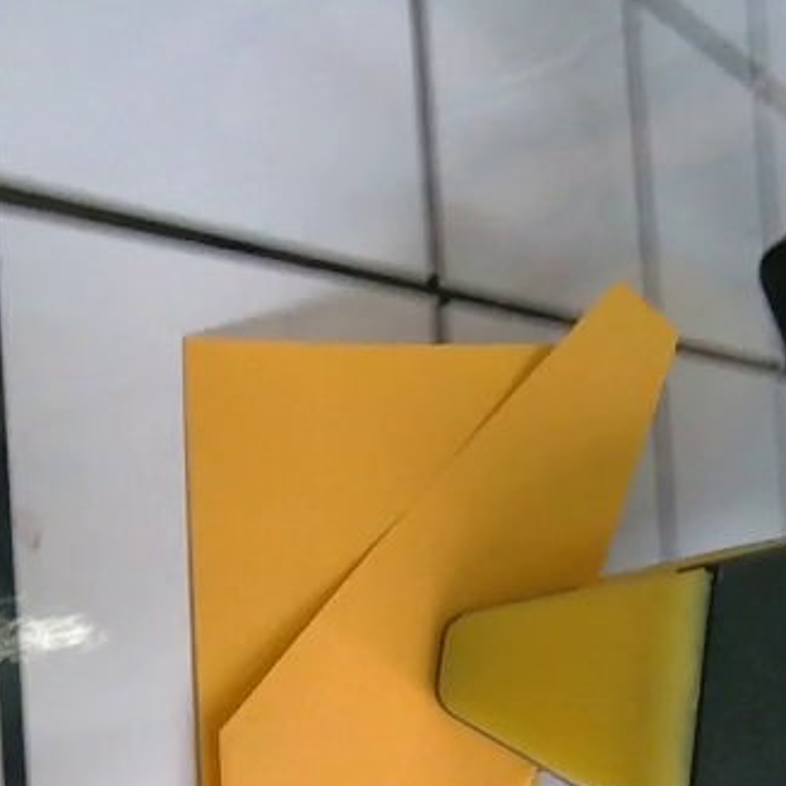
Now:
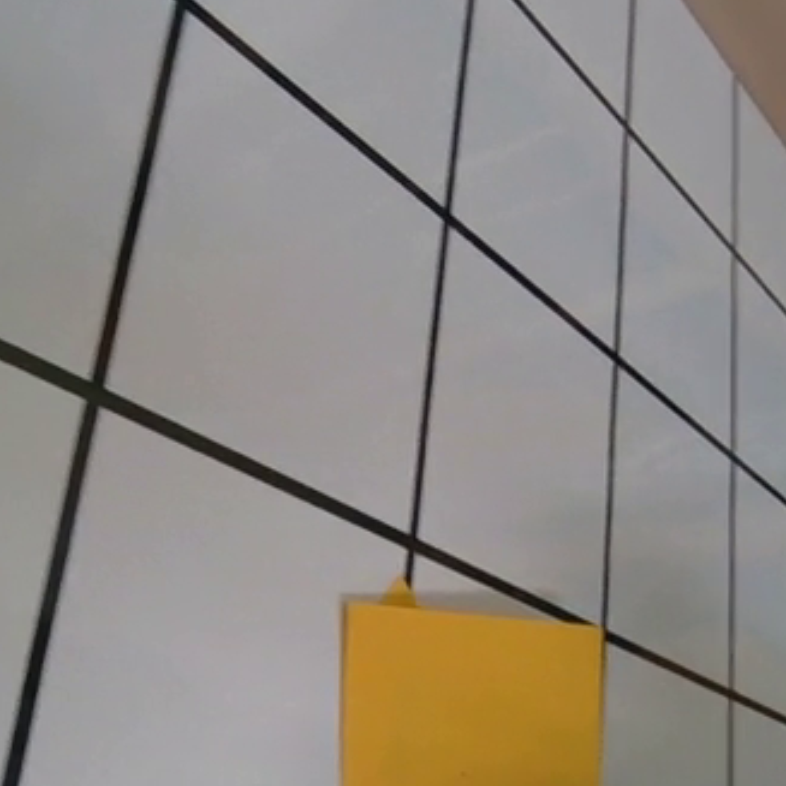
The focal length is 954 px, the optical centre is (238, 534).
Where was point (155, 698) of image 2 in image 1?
out of view
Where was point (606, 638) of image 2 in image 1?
[444, 296]
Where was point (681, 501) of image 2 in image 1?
[549, 55]
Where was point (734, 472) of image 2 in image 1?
[631, 3]
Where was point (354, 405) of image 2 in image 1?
out of view
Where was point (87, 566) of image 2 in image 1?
out of view
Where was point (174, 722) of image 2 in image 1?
out of view
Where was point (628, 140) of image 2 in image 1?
out of view
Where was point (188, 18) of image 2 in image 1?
out of view
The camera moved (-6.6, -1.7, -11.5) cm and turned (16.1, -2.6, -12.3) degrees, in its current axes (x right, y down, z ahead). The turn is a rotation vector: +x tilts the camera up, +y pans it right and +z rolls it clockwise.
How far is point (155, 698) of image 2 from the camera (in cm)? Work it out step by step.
In image 1: out of view, so can't triangulate
Depth by eye ≈ 18.8 cm
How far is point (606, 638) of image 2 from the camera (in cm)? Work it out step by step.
In image 1: (444, 296)
Lens distortion: small
Corrected for the turn = (444, 296) rotated by (-16.1, 2.6, 12.3) degrees = (502, 619)
Disparity in x = 502 - 606 = -104 px
Pixels from centre = 502 - 238 = 264 px
Depth = (focal length * move right - pixels from centre * move ahead) / disparity = (954 * (-6.6) - 264 * (-11.5)) / (-104) = (-6296.4 - (-3036)) / (-104) = -3260.4 / (-104) = 31.4 cm
